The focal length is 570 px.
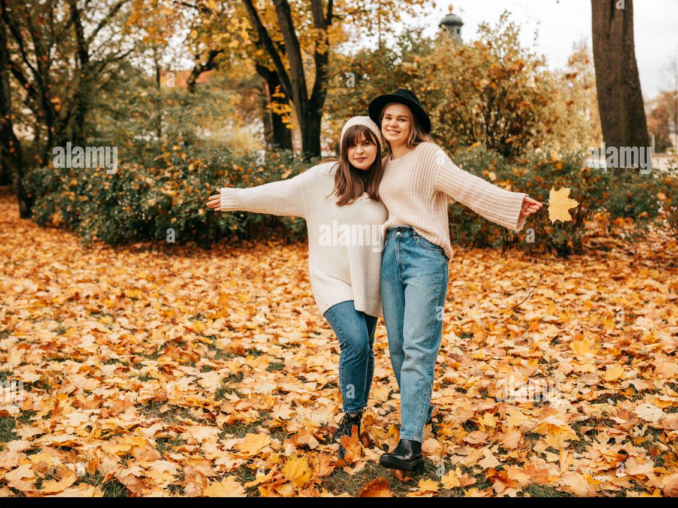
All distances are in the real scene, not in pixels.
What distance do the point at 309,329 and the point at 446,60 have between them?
26.2ft

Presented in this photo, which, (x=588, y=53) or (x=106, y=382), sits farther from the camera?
(x=588, y=53)

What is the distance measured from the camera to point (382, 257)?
3152 millimetres

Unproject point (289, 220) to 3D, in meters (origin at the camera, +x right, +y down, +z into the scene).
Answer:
(-0.87, -0.59, 10.05)

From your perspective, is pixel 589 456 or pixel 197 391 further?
pixel 197 391

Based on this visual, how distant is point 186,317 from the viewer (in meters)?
5.88

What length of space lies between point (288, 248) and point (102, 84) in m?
14.0

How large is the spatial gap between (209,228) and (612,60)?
691 centimetres

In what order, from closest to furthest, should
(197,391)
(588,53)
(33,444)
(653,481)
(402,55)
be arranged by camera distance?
(653,481) < (33,444) < (197,391) < (402,55) < (588,53)

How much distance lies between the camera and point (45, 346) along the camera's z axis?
15.9 ft

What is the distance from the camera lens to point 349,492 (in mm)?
2828

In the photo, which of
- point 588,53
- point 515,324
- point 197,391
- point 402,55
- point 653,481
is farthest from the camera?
point 588,53

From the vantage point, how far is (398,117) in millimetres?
3160

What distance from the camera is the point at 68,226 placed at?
1353cm

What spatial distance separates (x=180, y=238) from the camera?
32.4 feet

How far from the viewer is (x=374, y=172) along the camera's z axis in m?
3.25

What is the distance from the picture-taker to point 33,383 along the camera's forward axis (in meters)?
4.10

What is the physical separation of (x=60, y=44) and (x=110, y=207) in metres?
10.5

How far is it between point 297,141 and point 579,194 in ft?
90.2

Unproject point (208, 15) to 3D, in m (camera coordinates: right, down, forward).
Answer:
(-3.09, -5.64, 13.71)

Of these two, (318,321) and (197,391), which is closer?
(197,391)

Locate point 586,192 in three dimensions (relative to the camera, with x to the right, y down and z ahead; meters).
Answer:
(3.37, -0.84, 7.73)

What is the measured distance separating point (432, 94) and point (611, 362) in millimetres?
8892
